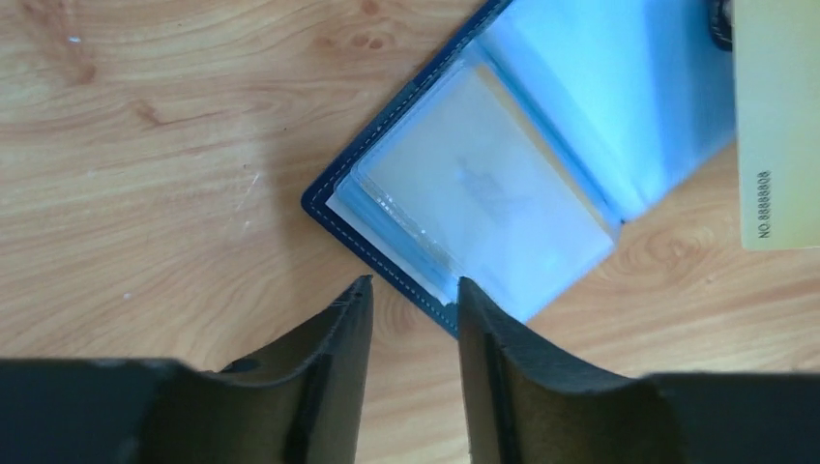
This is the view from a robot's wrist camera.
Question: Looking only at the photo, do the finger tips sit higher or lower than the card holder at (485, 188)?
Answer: In the photo, the finger tips appear lower than the card holder at (485, 188).

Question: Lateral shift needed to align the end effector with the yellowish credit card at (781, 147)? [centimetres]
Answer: It comes to 12.0 centimetres to the right.

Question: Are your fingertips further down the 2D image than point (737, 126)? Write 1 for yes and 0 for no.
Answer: 1.

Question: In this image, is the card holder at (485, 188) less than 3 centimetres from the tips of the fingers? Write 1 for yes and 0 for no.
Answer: 0

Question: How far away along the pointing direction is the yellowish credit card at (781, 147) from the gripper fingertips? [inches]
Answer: 1.1 inches more.

